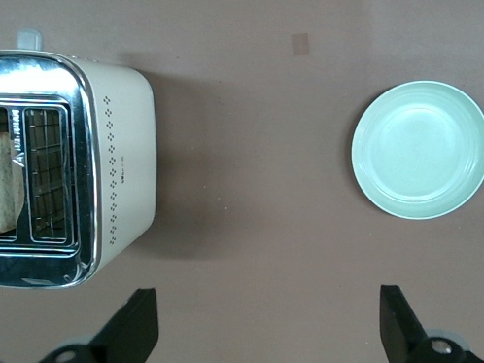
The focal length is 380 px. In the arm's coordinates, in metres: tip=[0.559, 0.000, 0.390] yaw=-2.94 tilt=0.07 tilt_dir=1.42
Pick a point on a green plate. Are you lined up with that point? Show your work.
Green plate: pixel (422, 143)
Where the gripper would land: (294, 154)
Error right in the picture ≈ 0.187 m
Error up in the picture ≈ 0.014 m
Picture right, in the arm's axes = (cos(yaw), sin(yaw)) = (cos(-2.94), sin(-2.94)) = (-0.980, -0.200)
Picture up, in the arm's axes = (-sin(yaw), cos(yaw)) = (0.200, -0.980)
Move = error right × picture right + error up × picture up = 0.187 × (-0.980, -0.200) + 0.014 × (0.200, -0.980) = (-0.180, -0.051) m
New position = tip + move = (0.559, 0.000) + (-0.180, -0.051) = (0.379, -0.051) m
Length of the move = √((-0.180)² + (-0.051)²) = 0.187 m
Lined up (within 0.02 m)? 0.187 ≥ 0.02, so no
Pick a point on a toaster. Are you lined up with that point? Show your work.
Toaster: pixel (76, 117)
Where the gripper would land: (294, 154)
Error right in the picture ≈ -0.210 m
Error up in the picture ≈ 0.071 m
Picture right, in the arm's axes = (cos(yaw), sin(yaw)) = (cos(-2.94), sin(-2.94)) = (-0.980, -0.200)
Picture up, in the arm's axes = (-sin(yaw), cos(yaw)) = (0.200, -0.980)
Move = error right × picture right + error up × picture up = -0.210 × (-0.980, -0.200) + 0.071 × (0.200, -0.980) = (0.220, -0.028) m
New position = tip + move = (0.559, 0.000) + (0.220, -0.028) = (0.779, -0.028) m
Length of the move = √(0.220² + (-0.028)²) = 0.222 m
Lined up (within 0.02 m)? 0.222 ≥ 0.02, so no
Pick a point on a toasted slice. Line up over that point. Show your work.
Toasted slice: pixel (1, 175)
Where the gripper would land: (294, 154)
Error right in the picture ≈ -0.293 m
Error up in the picture ≈ 0.014 m, ignoring height (the point only appears below the landing spot because of the viewpoint)
Picture right, in the arm's axes = (cos(yaw), sin(yaw)) = (cos(-2.94), sin(-2.94)) = (-0.980, -0.200)
Picture up, in the arm's axes = (-sin(yaw), cos(yaw)) = (0.200, -0.980)
Move = error right × picture right + error up × picture up = -0.293 × (-0.980, -0.200) + 0.014 × (0.200, -0.980) = (0.290, 0.045) m
New position = tip + move = (0.559, 0.000) + (0.290, 0.045) = (0.849, 0.045) m
Length of the move = √(0.290² + 0.045²) = 0.293 m
Lined up before the move (within 0.02 m)? 0.293 ≥ 0.02, so no
